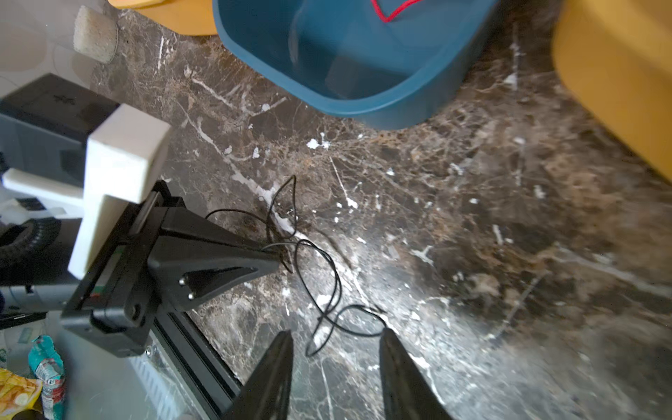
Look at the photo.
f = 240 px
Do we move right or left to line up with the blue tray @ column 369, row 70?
Confirmed: right.
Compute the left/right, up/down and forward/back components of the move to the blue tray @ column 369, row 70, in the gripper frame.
It's 2.5 centimetres to the right, 9.4 centimetres up and 12.2 centimetres forward.
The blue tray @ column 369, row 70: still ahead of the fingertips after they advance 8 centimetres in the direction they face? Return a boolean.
true
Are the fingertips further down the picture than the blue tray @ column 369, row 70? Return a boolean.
True.
